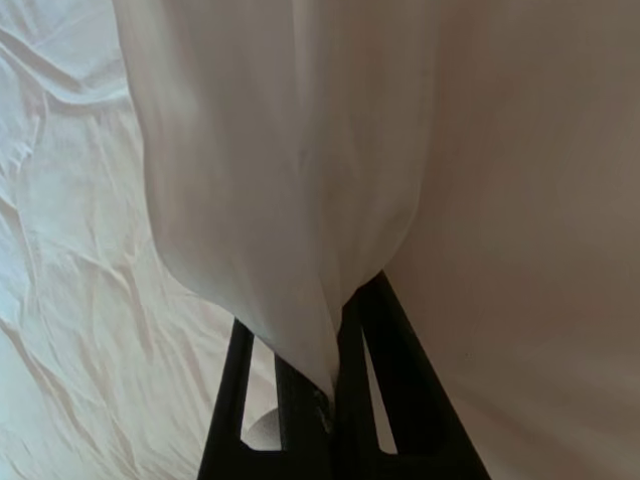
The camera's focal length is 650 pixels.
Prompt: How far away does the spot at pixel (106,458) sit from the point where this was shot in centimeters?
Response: Around 84 centimeters.

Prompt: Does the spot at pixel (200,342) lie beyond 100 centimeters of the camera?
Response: No.

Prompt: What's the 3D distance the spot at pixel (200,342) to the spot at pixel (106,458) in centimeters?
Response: Roughly 31 centimeters in a straight line.

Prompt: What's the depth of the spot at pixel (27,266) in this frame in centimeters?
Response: The depth is 81 centimeters.

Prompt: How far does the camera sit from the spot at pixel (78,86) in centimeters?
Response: About 66 centimeters from the camera.

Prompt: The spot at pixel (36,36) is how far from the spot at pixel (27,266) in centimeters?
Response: Somewhere around 29 centimeters.

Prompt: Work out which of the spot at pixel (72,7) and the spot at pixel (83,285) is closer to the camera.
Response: The spot at pixel (72,7), by the look of it.

